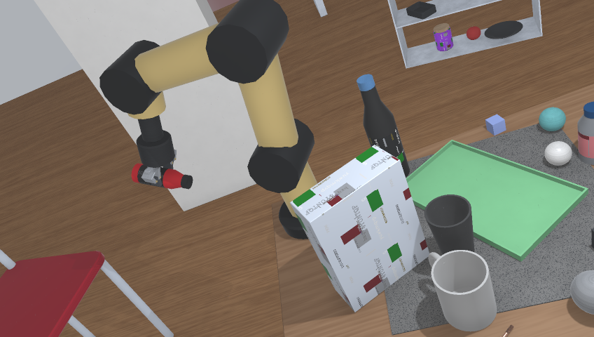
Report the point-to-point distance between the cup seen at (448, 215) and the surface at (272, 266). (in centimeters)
~116.4 cm.
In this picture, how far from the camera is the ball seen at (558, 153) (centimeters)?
~82.6 cm.
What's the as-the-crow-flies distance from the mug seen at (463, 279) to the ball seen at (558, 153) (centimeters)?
~29.8 cm.
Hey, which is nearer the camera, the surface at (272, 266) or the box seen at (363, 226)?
The box seen at (363, 226).
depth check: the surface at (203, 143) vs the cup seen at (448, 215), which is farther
The surface at (203, 143).
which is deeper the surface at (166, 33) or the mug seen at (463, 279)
The surface at (166, 33).
